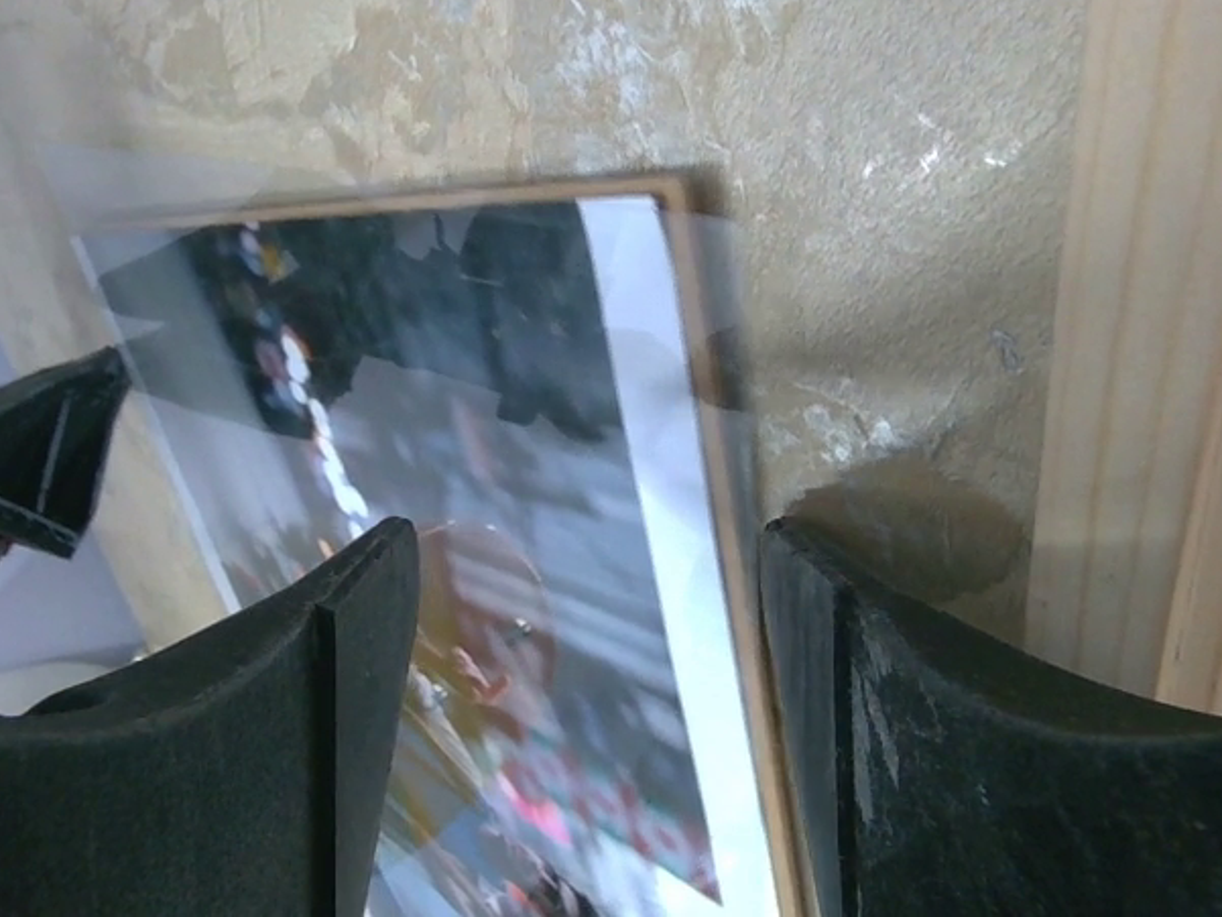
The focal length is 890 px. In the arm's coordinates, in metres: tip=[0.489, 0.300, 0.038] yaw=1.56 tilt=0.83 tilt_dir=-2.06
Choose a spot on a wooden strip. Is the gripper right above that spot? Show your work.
Wooden strip: pixel (1204, 68)
Spot straight below the gripper: (670, 485)
Error right in the picture ≈ 0.063 m
Error up in the picture ≈ 0.078 m
Picture right, in the arm's axes = (cos(yaw), sin(yaw)) = (cos(1.56), sin(1.56)) = (0.011, 1.000)
Picture up, in the arm's axes = (-sin(yaw), cos(yaw)) = (-1.000, 0.011)
Move = error right * picture right + error up * picture up = 0.063 * (0.011, 1.000) + 0.078 * (-1.000, 0.011) = (-0.077, 0.064) m
Goal = tip + move = (0.489, 0.300) + (-0.077, 0.064) = (0.412, 0.364) m
Distance to move = sqrt((-0.077)^2 + 0.064^2) = 0.100 m
Lined up (within 0.02 m)? 0.100 >= 0.02, so no
